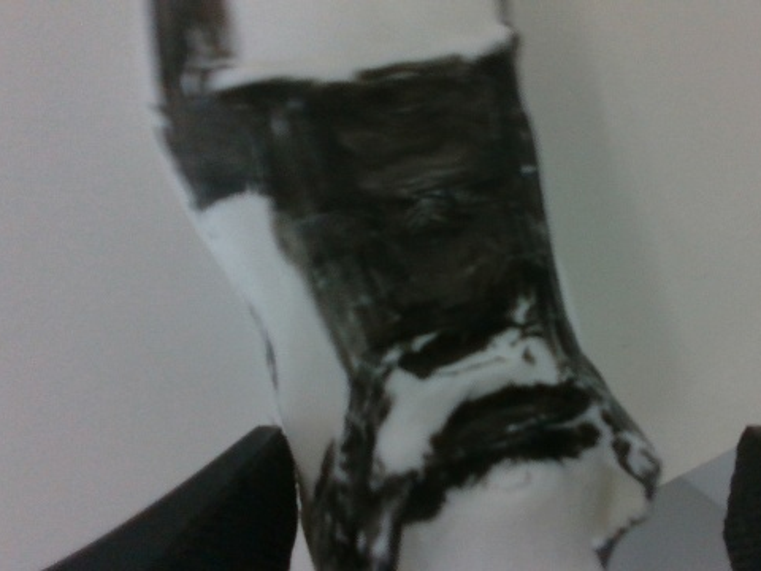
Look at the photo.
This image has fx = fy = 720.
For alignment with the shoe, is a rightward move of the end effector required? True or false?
false
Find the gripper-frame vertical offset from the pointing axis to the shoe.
up 3.9 centimeters
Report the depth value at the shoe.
8.9 centimeters
